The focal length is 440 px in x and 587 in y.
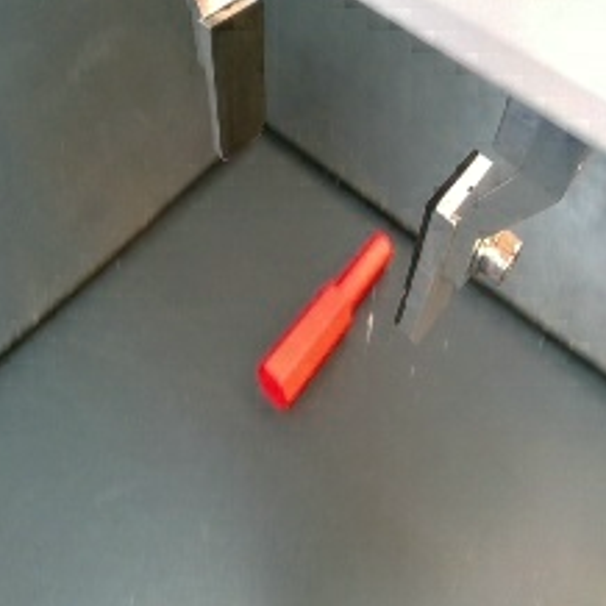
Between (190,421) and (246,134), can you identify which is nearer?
(246,134)

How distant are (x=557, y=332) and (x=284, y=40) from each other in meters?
0.232

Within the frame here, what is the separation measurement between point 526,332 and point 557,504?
0.077m

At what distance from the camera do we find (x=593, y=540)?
0.675 ft

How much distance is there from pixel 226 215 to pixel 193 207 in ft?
0.077

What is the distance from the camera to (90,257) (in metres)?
0.251

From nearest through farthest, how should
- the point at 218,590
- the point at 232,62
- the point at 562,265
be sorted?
the point at 232,62 → the point at 218,590 → the point at 562,265

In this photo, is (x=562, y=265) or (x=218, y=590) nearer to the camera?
(x=218, y=590)

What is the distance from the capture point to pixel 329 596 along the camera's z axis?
0.187 m

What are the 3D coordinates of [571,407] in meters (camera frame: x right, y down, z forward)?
(0.146, 0.043, 0.239)

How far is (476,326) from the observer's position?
0.259 metres

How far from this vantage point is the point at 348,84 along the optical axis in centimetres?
29.7

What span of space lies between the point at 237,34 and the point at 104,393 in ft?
0.502

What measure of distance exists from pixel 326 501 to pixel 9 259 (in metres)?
0.189

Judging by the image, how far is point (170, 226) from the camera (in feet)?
0.923

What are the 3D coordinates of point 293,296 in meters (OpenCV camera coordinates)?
(-0.006, -0.003, 0.261)

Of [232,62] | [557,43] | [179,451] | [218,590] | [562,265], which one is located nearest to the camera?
[557,43]

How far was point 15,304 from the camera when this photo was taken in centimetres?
22.7

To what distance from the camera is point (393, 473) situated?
215mm

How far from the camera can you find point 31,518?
0.193m

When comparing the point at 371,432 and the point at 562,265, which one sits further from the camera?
the point at 562,265

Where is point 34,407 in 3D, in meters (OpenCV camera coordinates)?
(-0.137, 0.040, 0.218)

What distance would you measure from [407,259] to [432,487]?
111 millimetres
